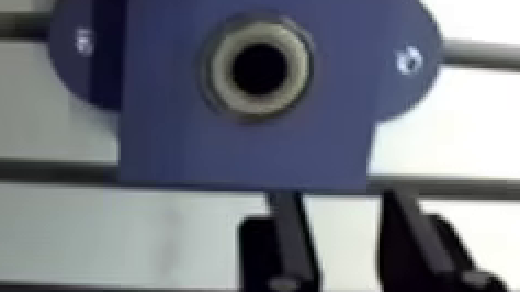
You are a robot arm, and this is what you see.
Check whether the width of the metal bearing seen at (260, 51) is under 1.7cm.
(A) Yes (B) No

B

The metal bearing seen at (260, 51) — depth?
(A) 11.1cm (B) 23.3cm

B

